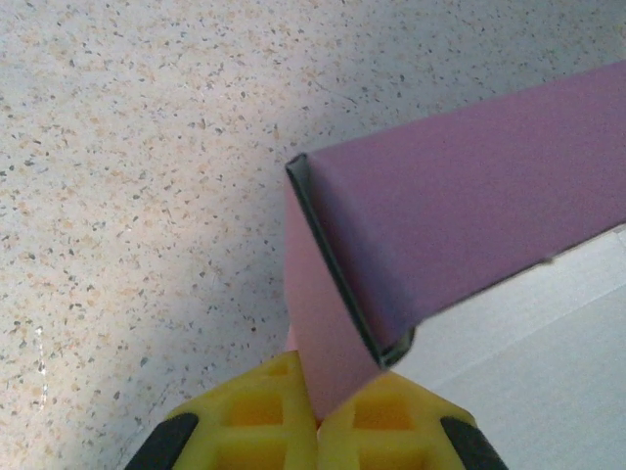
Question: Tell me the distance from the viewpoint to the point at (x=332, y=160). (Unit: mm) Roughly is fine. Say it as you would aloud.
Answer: Sixty-one millimetres.

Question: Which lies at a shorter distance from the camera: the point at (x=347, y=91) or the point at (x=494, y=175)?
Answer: The point at (x=494, y=175).

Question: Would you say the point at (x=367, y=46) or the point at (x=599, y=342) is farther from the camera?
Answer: The point at (x=367, y=46).

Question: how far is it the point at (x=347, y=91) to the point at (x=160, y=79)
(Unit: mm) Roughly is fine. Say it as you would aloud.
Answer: One hundred six millimetres.

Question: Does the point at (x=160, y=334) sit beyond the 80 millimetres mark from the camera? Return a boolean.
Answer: True

